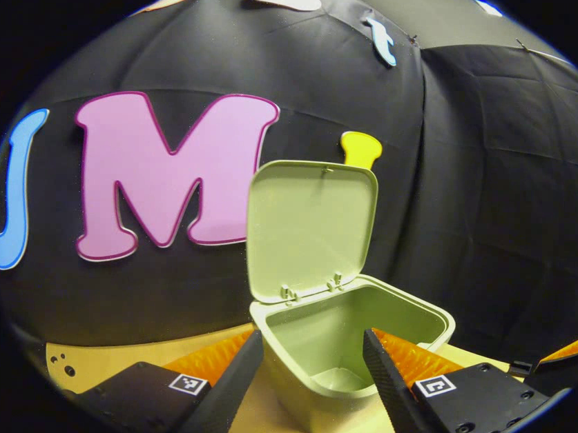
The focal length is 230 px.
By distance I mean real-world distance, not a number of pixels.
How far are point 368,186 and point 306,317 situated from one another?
0.239 meters

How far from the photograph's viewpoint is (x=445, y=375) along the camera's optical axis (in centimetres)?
5.3

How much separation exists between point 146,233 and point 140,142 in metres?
0.180

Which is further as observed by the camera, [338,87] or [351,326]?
[338,87]

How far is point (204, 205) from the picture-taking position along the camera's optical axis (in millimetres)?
382

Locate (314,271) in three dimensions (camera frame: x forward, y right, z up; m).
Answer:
(0.285, 0.034, -0.083)

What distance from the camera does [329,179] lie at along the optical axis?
0.902ft

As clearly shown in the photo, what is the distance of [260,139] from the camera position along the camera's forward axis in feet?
1.347

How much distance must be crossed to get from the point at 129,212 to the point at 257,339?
1.089 feet

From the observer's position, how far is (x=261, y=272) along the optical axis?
24.9 centimetres

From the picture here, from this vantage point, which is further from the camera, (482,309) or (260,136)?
(482,309)

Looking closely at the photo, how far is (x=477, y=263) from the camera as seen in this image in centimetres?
55.0

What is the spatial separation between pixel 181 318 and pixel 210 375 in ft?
1.373

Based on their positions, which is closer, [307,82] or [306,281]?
[306,281]

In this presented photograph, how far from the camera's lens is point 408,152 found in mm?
701

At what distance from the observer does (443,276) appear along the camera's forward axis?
644mm

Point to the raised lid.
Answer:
(311, 232)

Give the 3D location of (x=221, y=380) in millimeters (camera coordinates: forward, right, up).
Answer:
(71, -34, -85)
